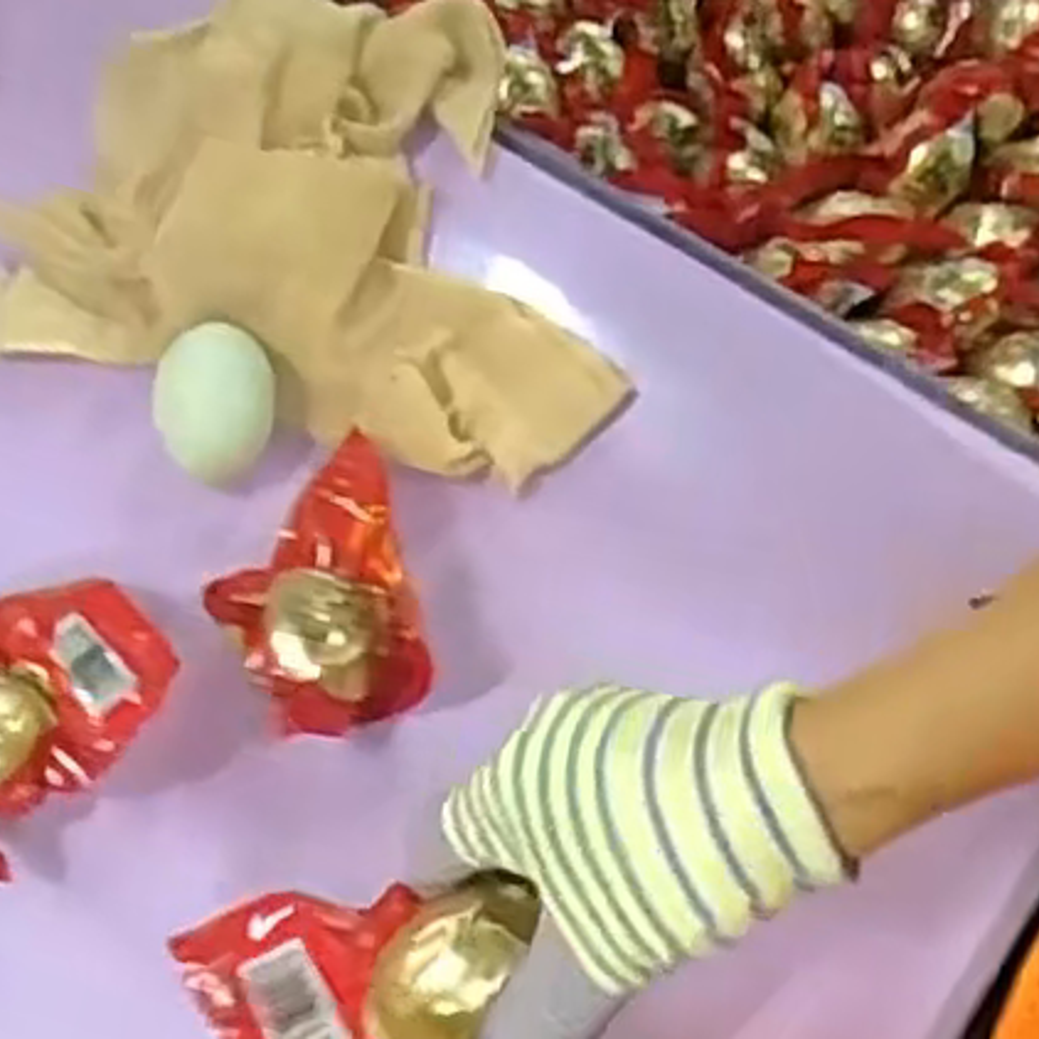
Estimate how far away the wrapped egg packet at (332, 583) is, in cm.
55.4
